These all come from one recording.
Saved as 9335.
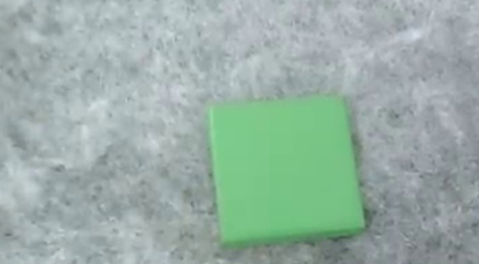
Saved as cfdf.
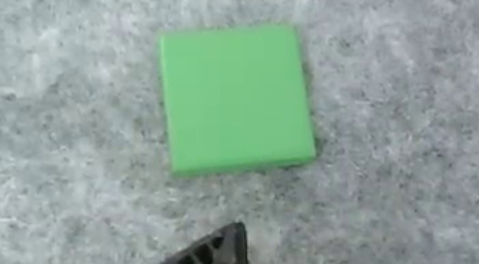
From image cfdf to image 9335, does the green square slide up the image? No.
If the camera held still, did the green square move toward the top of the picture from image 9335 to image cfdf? Yes.
